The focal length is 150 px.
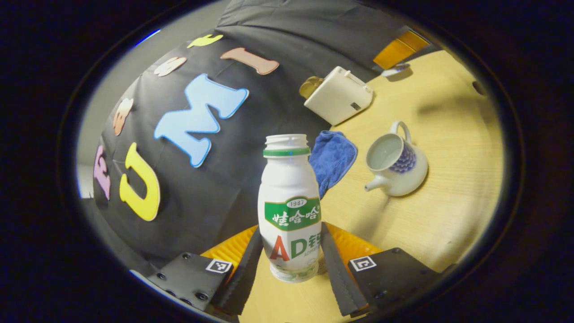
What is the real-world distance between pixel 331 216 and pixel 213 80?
2.383 feet

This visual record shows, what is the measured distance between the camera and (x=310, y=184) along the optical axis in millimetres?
106

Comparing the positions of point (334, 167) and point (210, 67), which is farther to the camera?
point (210, 67)

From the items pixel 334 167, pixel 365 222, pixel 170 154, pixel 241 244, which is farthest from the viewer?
pixel 170 154

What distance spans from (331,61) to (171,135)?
1.01 m

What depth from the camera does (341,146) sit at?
0.41m

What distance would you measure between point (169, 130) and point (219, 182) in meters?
0.33

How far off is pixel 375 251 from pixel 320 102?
0.55 meters

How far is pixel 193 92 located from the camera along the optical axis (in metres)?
0.45

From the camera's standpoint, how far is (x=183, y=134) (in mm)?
438

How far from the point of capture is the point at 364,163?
0.940 feet

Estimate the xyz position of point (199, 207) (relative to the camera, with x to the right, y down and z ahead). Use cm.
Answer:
(-34.5, 18.9, 45.2)

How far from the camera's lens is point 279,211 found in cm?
9.8

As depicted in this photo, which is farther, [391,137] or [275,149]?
[391,137]

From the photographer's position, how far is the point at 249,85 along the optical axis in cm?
53.1

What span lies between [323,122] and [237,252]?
654mm

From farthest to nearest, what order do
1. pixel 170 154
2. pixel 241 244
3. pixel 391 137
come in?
1. pixel 170 154
2. pixel 391 137
3. pixel 241 244

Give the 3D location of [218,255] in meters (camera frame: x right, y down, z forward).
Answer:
(-0.051, 0.074, 0.074)

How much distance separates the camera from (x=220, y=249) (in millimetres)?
82

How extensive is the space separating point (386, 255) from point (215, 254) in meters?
0.12

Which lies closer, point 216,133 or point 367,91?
point 367,91

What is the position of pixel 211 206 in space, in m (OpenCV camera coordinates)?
(-0.295, 0.183, 0.468)

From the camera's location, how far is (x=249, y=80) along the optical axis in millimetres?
531
